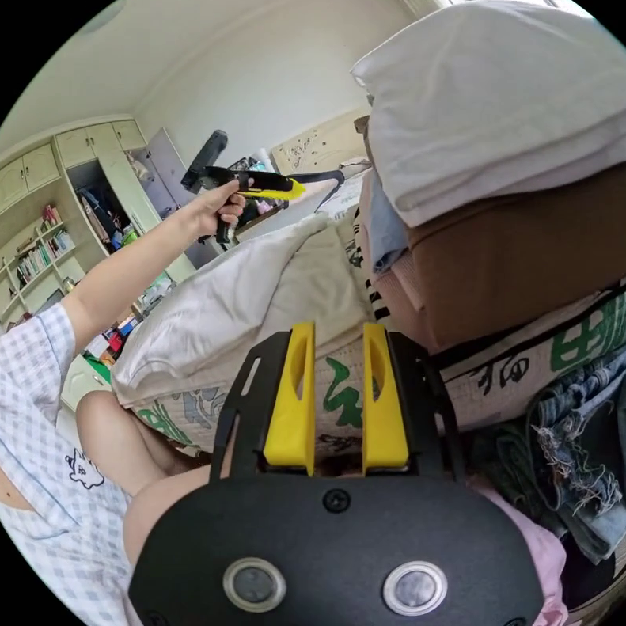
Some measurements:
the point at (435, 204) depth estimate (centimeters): 10
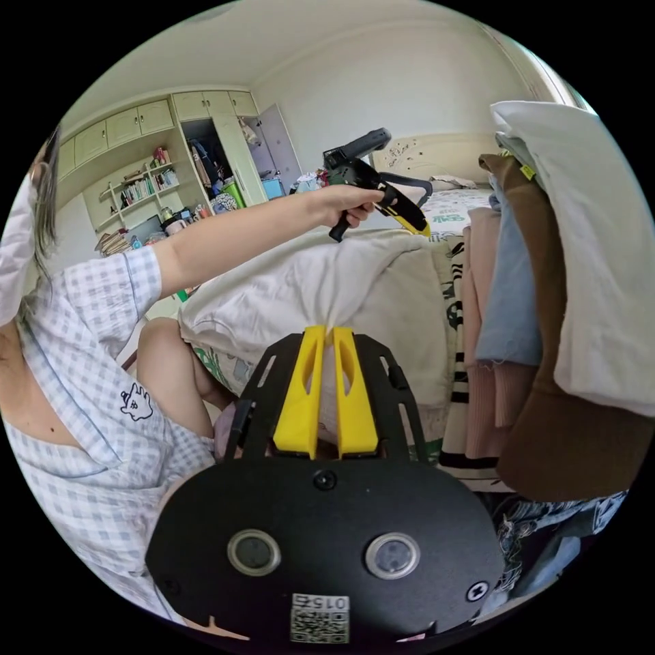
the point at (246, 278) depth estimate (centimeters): 38
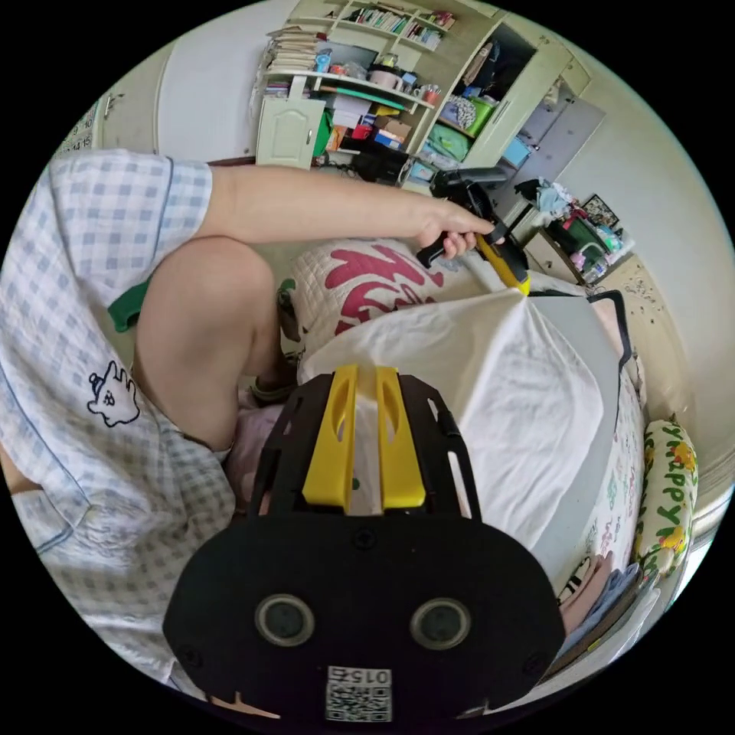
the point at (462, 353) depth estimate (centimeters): 21
